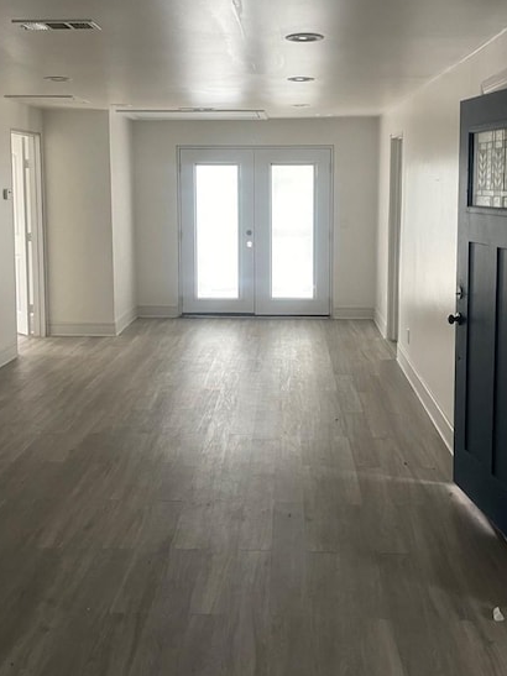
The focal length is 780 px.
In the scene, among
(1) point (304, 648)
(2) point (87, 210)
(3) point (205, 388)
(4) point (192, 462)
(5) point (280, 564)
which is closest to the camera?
(1) point (304, 648)

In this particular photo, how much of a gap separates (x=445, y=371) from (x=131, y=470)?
202cm

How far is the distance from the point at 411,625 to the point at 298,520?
0.98m

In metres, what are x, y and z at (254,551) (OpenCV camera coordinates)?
(0.00, 0.96, 3.61)

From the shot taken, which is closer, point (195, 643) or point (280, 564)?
point (195, 643)

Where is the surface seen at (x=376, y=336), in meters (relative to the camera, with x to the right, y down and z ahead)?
(1.31, -0.02, 8.30)

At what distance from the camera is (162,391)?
247 inches

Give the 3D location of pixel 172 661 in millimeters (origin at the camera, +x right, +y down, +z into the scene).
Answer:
(-281, 1117, 2824)

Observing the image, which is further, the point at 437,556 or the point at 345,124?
the point at 345,124

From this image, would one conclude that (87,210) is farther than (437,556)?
Yes

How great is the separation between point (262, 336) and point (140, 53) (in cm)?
449

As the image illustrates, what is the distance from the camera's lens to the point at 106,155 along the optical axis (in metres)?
8.04

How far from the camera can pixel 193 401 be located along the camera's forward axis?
19.7 feet

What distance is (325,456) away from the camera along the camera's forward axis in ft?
15.7

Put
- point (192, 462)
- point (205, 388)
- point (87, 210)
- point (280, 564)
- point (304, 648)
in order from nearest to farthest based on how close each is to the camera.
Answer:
point (304, 648), point (280, 564), point (192, 462), point (205, 388), point (87, 210)

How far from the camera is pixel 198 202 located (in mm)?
9214

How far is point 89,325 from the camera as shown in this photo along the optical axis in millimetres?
8409

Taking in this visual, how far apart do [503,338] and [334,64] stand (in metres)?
2.11

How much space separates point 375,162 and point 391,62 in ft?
14.8

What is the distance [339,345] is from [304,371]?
1.16m

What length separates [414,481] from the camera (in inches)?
173

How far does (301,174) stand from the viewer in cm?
910

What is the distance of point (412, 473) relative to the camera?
4510mm
